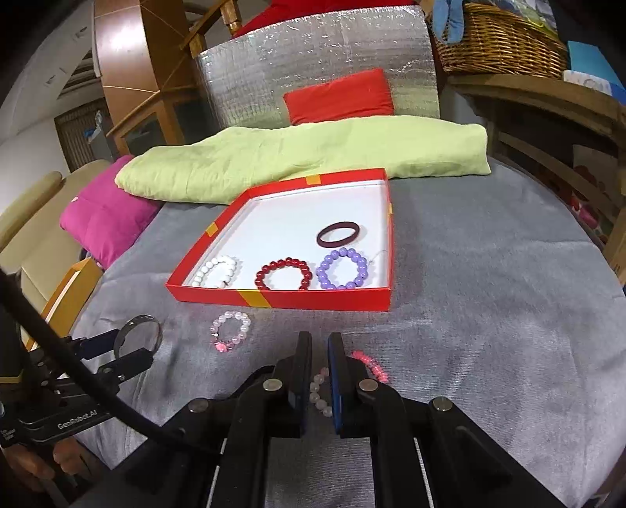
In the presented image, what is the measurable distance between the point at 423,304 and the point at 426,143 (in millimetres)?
324

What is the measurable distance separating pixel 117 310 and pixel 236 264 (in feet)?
0.794

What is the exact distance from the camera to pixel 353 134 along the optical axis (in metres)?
0.429

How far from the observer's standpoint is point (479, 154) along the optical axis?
33.1 centimetres

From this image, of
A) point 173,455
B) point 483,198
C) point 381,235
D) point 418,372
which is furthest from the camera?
point 483,198

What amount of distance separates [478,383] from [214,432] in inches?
6.59

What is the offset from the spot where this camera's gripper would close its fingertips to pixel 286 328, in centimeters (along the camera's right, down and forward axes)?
(-2.8, 1.0, 8.0)

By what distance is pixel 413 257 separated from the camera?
241 millimetres

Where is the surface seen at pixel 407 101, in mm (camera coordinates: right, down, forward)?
(347, -673, 703)

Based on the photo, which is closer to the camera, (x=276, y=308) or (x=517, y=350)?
(x=517, y=350)

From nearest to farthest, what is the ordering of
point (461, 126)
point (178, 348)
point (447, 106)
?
point (178, 348) → point (461, 126) → point (447, 106)

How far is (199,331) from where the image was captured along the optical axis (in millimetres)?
228

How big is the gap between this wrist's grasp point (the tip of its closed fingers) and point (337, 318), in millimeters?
78

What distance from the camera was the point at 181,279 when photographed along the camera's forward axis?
0.934 ft

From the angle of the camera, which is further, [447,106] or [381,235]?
[447,106]

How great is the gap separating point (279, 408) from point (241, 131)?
2.640 feet

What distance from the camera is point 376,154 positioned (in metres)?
0.382

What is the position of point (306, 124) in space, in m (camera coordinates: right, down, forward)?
(-0.033, -0.459, 0.628)

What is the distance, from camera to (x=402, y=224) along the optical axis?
0.945ft

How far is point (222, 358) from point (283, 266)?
119 mm

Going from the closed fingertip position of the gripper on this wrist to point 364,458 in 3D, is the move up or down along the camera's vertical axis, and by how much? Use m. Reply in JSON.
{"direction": "down", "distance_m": 0.081}

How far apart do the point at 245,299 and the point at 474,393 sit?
0.215 meters

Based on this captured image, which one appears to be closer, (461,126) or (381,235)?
(381,235)

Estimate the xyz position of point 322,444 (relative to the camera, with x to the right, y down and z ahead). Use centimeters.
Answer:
(0.4, 11.3, 13.2)

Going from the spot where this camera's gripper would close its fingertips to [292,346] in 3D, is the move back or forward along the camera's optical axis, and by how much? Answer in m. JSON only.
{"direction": "forward", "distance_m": 0.065}

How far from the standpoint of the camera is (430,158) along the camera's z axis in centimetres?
35.2

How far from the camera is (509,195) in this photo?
0.987ft
